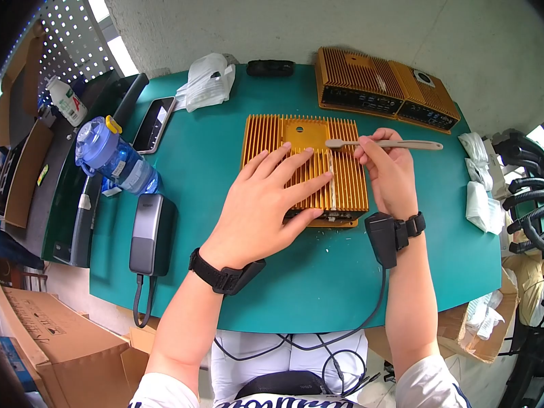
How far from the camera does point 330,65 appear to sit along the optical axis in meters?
0.364

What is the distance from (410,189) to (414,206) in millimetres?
23

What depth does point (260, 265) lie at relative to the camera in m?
0.281

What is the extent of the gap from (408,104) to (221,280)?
0.491 metres

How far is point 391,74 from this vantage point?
35.8cm

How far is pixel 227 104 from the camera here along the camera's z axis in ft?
1.343

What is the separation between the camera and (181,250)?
1.057 feet

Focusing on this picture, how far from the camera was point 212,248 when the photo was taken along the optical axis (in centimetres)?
22.9

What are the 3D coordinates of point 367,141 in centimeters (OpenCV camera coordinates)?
(12.6, -8.4, 25.0)

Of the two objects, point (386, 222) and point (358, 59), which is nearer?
point (386, 222)

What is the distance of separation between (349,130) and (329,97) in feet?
0.434

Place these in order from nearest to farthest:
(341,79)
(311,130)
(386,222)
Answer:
(386,222), (311,130), (341,79)

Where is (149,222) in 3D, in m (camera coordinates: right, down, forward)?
(-0.192, 0.027, 0.285)

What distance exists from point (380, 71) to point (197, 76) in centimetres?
41.7

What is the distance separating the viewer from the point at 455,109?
329mm

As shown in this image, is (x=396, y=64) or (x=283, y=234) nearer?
(x=283, y=234)

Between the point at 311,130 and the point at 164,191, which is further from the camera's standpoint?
the point at 164,191

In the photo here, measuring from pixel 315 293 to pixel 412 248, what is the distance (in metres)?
0.157

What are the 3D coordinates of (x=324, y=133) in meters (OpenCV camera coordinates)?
(0.080, -0.110, 0.308)

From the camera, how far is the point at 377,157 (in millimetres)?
237

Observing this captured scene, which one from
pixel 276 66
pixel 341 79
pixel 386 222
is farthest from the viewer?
pixel 276 66

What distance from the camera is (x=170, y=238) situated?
0.326 meters

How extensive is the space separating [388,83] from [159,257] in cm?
54.7
